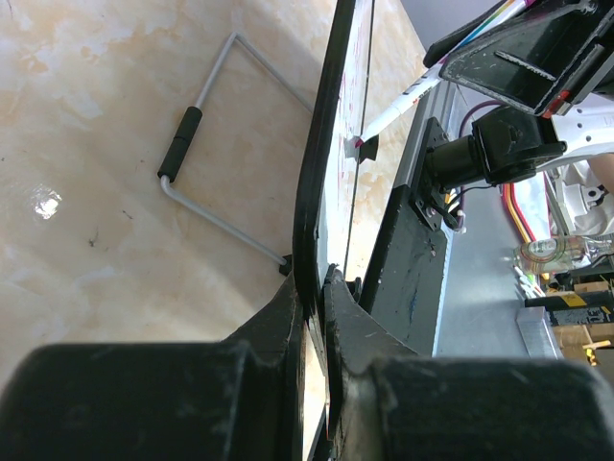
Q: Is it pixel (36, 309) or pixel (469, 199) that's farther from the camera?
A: Pixel (469, 199).
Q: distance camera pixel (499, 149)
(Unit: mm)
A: Roughly 428 mm.
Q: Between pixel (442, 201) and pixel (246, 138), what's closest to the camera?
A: Pixel (246, 138).
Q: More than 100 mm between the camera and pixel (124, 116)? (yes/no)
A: Yes.
